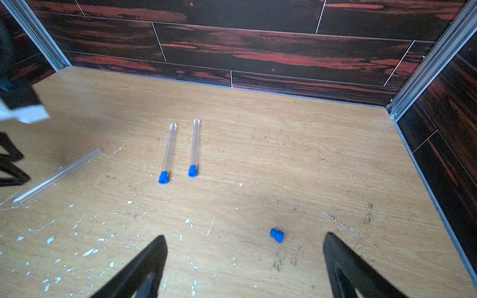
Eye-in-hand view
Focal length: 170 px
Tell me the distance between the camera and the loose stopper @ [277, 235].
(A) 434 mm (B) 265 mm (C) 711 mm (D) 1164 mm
(B)
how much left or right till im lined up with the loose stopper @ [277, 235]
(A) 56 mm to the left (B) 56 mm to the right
(B)
